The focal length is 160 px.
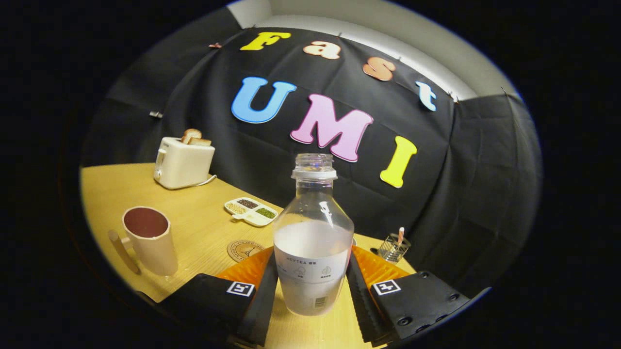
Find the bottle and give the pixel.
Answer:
[313, 242]

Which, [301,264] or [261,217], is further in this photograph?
[261,217]

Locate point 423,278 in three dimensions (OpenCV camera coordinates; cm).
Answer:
(6.7, 7.0, 6.1)

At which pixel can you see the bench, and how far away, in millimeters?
(204, 233), 272 millimeters

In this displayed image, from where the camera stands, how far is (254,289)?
66mm

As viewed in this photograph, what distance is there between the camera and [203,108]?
0.661m

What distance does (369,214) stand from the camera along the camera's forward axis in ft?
2.505

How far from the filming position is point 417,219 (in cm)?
77.2

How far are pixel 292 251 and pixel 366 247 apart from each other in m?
0.537

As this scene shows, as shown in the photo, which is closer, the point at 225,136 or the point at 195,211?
the point at 195,211

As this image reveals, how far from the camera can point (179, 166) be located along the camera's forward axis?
355 millimetres

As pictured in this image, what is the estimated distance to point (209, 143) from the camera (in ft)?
1.629

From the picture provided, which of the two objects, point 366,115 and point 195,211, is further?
point 366,115

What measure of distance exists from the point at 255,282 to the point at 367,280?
7.2 centimetres

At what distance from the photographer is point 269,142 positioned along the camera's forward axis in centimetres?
70.3

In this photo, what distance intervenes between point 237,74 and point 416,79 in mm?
1155

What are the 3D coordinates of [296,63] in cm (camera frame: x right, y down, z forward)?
(-10.7, -75.8, 65.3)

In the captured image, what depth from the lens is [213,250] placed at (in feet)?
0.756

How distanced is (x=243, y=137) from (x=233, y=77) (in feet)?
1.555
